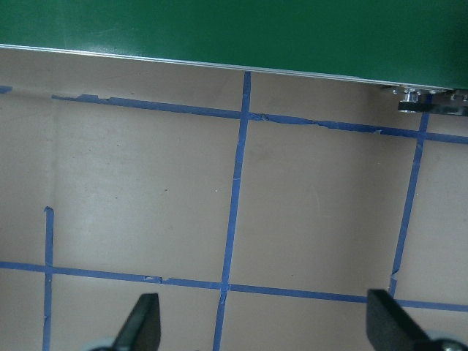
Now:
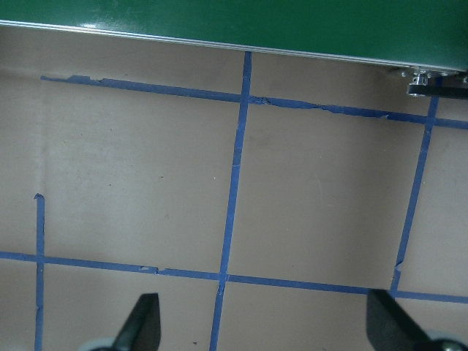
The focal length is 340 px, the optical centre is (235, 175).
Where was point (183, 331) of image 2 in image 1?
[186, 340]
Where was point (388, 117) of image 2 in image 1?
[381, 132]
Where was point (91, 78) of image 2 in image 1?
[99, 97]
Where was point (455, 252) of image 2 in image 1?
[450, 261]
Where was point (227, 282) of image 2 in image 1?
[228, 291]
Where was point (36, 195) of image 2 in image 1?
[46, 208]
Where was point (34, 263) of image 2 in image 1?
[43, 274]
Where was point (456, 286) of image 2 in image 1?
[451, 294]
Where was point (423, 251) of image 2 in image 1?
[418, 261]
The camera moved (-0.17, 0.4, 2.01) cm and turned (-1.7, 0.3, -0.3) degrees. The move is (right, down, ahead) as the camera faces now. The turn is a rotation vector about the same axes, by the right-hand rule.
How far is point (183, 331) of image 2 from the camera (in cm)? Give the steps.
In image 1: (186, 340)
Lens distortion: small
Corrected for the turn = (186, 340) rotated by (1.7, -0.3, 0.3) degrees = (184, 328)
Disparity in y = 328 - 331 = -3 px, too small to triangulate
Depth ≈ 48.0 cm
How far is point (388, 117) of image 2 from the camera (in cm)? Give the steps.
In image 1: (381, 132)
Lens distortion: small
Corrected for the turn = (381, 132) rotated by (1.7, -0.3, 0.3) degrees = (380, 123)
Disparity in x = 380 - 388 = -8 px, too small to triangulate
Depth ≈ 43.0 cm
